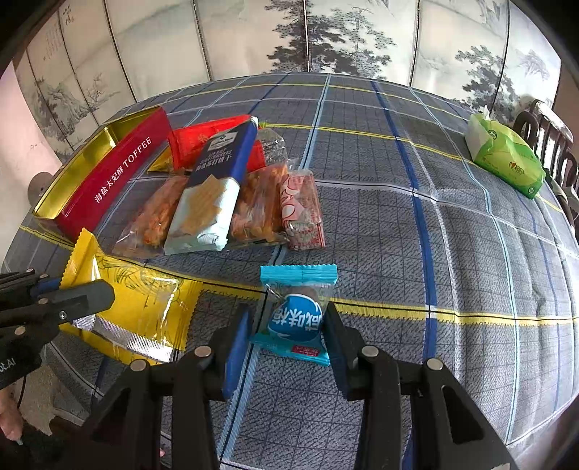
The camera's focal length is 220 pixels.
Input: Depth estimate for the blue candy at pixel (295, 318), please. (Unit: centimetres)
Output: 10.1cm
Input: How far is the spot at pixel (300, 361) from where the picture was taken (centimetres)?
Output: 11.3cm
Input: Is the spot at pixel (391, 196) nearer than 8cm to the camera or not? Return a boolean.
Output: False
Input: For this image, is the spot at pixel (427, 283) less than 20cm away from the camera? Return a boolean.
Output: True
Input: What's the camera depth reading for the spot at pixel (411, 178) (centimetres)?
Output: 18.3cm
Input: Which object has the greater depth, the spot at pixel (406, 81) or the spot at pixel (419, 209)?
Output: The spot at pixel (406, 81)
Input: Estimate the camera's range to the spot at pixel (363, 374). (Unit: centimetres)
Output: 6.8cm
